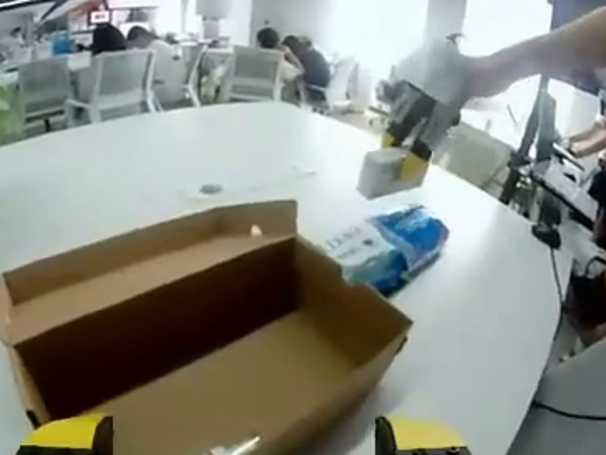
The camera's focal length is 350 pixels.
depth separation pixel (x=279, y=201) to pixel (x=143, y=19) (centimetres) = 302.5
measured depth of pixel (x=268, y=34) (centimetres) = 321.5
estimated depth of pixel (x=58, y=234) (centimetres) = 43.0
estimated 3D distance, pixel (x=279, y=201) to pixel (x=268, y=34) (centimetres) = 344.8
straight-line distance pixel (x=218, y=226) to pixel (x=58, y=234) (centimetres) = 24.5
estimated depth of pixel (x=218, y=226) (centimetres) = 47.2
